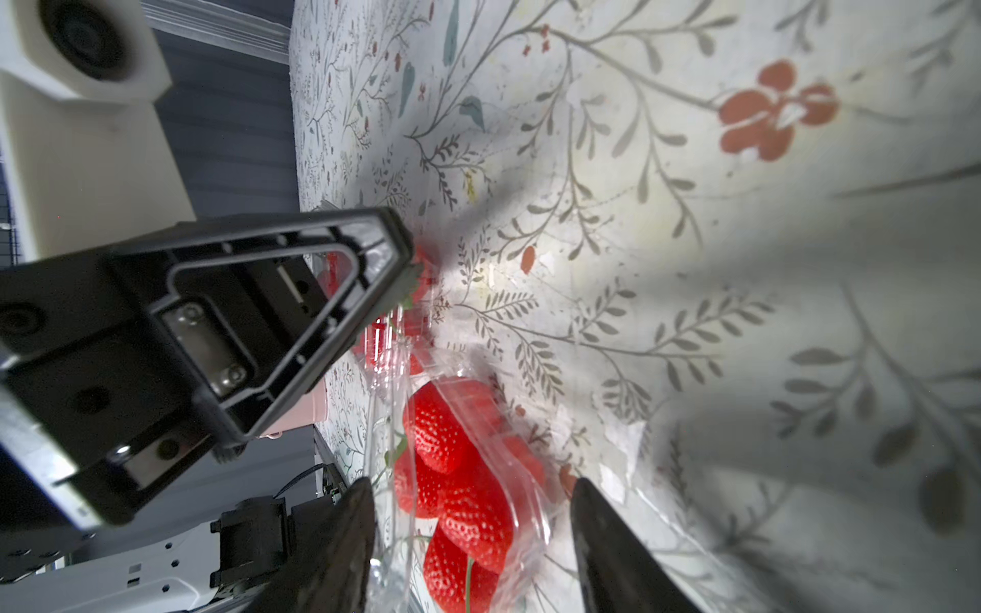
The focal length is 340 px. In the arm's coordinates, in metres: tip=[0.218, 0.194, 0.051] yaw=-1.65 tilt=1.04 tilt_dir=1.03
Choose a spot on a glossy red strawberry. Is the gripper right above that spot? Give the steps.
Glossy red strawberry: pixel (478, 518)
Spot straight below the gripper: (586, 452)
Error right in the image ≈ -0.023 m
Error up in the image ≈ -0.026 m
Image right, in the arm's axes = (cos(yaw), sin(yaw)) = (cos(-1.65), sin(-1.65)) = (-0.079, -0.997)
Image up, in the arm's axes = (-sin(yaw), cos(yaw)) = (0.997, -0.079)
Move = error right * image right + error up * image up = -0.023 * (-0.079, -0.997) + (-0.026) * (0.997, -0.079) = (-0.024, 0.025) m
New position = tip + move = (0.218, 0.194) + (-0.024, 0.025) = (0.194, 0.219) m
Distance to move = sqrt((-0.024)^2 + 0.025^2) = 0.035 m
Lined up (within 0.02 m)? 0.035 >= 0.02, so no
